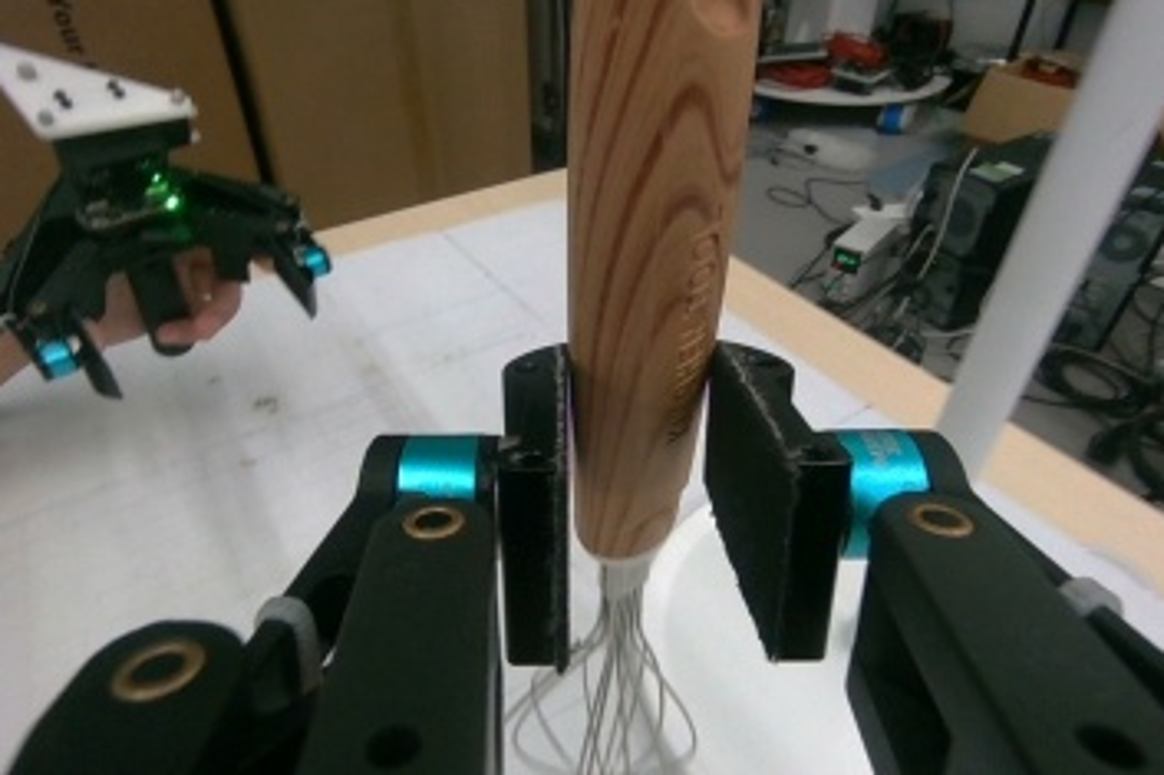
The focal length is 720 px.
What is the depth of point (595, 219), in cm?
8.5
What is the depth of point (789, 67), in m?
2.717
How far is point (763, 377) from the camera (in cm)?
9.1
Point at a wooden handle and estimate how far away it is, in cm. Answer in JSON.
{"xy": [661, 34], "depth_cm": 7.5}
